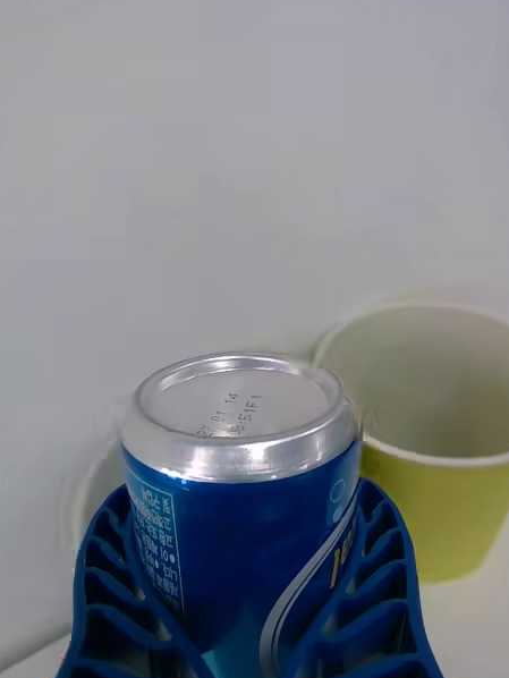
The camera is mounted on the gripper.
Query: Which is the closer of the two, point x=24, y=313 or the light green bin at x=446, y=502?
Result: point x=24, y=313
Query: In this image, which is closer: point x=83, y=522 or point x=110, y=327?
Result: point x=110, y=327
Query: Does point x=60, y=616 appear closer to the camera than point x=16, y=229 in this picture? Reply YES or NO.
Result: NO
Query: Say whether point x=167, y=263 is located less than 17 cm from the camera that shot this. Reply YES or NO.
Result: NO
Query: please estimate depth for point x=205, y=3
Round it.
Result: approximately 29 cm
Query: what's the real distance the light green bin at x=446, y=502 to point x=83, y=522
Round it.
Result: approximately 33 cm
